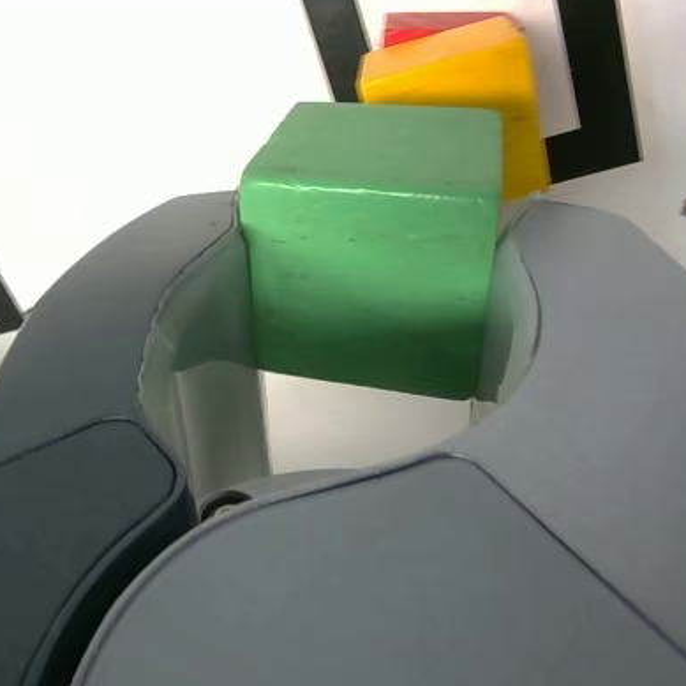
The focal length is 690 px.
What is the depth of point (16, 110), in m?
0.278
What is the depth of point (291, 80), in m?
0.253
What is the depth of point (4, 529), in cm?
6.5
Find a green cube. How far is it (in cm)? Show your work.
Pixel: (372, 247)
Edges: (246, 239), (494, 255)
Span in pixels = sqrt((494 - 246)**2 + (255 - 239)**2) = 249 px
Real span ~ 3.7 cm
Depth = focal length * real span / span in pixels = 690 * 3.7 / 249 = 10.3 cm
